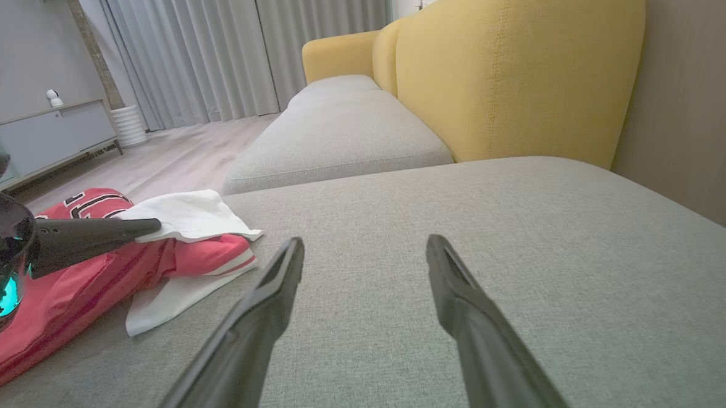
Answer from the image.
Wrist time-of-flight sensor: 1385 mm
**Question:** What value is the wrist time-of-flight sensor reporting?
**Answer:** 1385 mm

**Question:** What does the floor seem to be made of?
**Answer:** Pale wood or wood-look planks

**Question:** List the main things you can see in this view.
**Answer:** A grey and yellow sofa, red and white cloth, long grey curtains, a low cabinet, a white ribbed pot and dark gripper fingers are in view.

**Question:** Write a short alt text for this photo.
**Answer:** A robot gripper reaches over a sofa in a living room, with some crumpled cloth lying to the left.

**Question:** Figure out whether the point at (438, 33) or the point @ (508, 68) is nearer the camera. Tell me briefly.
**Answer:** The point @ (508, 68) is nearer.

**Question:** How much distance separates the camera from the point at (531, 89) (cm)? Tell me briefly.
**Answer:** Roughly 57.8 centimetres from the viewpoint.

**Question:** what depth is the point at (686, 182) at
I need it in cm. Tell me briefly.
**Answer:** It's 52.3 centimetres away.

